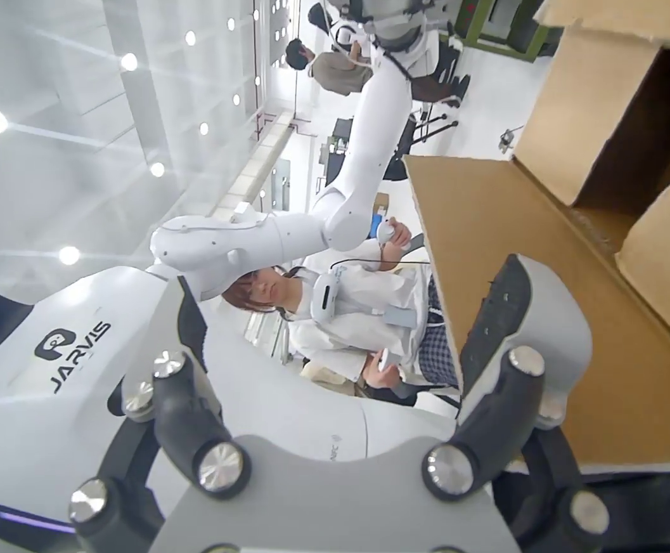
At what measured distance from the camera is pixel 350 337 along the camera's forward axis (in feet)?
3.582

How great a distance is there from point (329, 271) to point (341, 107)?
567.0 cm

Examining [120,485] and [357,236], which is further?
[357,236]

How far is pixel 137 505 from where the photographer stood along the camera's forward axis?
0.063 meters

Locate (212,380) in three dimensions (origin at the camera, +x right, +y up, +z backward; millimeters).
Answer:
(-138, -115, -345)

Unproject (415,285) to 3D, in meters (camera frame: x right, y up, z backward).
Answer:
(0.262, -0.031, -1.020)

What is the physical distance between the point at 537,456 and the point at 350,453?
1.076 ft

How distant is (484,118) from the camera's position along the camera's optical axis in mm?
1959

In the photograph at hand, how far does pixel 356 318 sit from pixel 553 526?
3.388 feet

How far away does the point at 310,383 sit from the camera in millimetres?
426

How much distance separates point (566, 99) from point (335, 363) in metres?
1.077

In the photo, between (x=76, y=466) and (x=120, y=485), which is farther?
(x=76, y=466)

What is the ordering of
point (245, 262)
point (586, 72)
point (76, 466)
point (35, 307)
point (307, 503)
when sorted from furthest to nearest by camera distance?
point (245, 262), point (35, 307), point (76, 466), point (586, 72), point (307, 503)

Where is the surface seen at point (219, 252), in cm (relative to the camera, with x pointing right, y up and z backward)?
(-19.6, 3.9, -50.8)

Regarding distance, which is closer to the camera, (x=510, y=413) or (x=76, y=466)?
(x=510, y=413)

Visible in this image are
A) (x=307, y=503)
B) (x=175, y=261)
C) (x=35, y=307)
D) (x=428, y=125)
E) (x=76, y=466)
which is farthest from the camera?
(x=428, y=125)

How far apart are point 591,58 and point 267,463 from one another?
1.046ft

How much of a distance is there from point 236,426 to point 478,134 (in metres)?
2.324

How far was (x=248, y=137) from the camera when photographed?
647.9 centimetres

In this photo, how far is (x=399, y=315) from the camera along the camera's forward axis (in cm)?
101.5

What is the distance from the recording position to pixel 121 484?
64 mm

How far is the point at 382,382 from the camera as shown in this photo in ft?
3.673

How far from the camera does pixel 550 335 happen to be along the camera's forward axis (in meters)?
0.074
